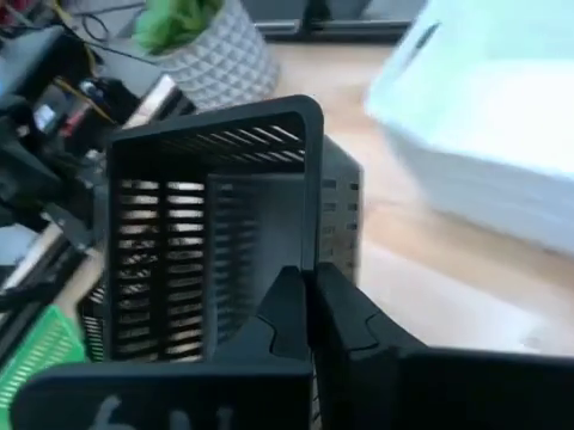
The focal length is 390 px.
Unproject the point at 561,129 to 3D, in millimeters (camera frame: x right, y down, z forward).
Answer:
(209, -65, 311)

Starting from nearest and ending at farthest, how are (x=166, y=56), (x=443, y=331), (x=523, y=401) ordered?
(x=523, y=401) → (x=443, y=331) → (x=166, y=56)

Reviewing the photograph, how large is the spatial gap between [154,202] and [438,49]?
0.248 meters

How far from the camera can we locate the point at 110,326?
0.514ft

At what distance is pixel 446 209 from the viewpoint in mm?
332

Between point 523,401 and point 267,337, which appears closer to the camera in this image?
point 523,401

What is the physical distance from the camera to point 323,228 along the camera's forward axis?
0.370 feet

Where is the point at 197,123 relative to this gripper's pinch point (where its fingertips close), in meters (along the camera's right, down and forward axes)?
(-0.032, -0.050, 0.018)

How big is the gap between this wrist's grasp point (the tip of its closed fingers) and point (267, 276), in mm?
64

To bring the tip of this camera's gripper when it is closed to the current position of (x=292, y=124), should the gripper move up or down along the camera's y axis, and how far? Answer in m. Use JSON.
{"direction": "up", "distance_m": 0.046}

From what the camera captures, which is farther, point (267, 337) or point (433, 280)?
point (433, 280)

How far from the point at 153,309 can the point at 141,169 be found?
0.063 metres

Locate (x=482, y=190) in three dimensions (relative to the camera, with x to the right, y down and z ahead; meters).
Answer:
(0.133, -0.017, 0.274)

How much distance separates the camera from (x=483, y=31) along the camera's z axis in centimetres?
31.7

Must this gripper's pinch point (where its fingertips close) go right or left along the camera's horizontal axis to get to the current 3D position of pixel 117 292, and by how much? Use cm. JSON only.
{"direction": "left", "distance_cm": 7.4}

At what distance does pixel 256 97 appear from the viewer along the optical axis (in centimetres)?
53.1

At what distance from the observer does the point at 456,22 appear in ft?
0.997

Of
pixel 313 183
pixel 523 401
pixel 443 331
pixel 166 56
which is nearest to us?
pixel 523 401

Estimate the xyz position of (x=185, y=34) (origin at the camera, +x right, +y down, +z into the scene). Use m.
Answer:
(-0.127, -0.228, 0.476)

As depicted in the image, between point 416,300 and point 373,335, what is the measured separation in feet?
0.846

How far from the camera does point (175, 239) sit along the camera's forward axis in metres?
0.178

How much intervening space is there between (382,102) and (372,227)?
0.124 metres

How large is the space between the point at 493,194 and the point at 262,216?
7.04 inches

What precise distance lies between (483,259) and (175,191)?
0.235 meters

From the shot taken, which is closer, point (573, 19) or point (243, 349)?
point (243, 349)

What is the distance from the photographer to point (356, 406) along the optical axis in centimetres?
5.9

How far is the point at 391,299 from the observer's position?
0.315 m
